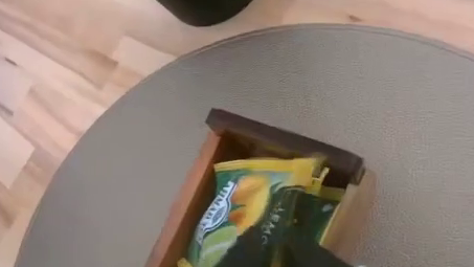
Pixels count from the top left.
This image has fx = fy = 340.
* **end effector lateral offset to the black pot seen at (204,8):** left: 3.6 centimetres
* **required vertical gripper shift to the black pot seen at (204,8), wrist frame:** up: 8.6 centimetres
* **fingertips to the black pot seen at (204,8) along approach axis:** 16.1 centimetres
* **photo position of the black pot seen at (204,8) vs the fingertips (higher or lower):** higher
